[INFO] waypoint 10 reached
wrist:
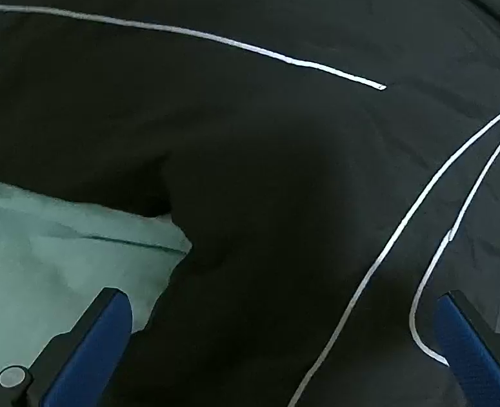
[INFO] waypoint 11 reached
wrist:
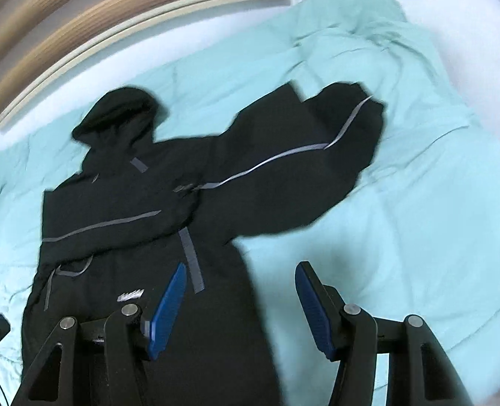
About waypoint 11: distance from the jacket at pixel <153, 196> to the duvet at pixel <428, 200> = 51.9 centimeters
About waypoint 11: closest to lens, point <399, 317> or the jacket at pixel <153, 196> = point <399, 317>
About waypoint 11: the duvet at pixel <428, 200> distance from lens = 29.5 centimeters
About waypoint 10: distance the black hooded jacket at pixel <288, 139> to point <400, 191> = 6.7 centimeters
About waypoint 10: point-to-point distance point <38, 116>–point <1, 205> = 6.1 centimeters
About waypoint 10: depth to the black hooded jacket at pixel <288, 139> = 19.6 centimeters
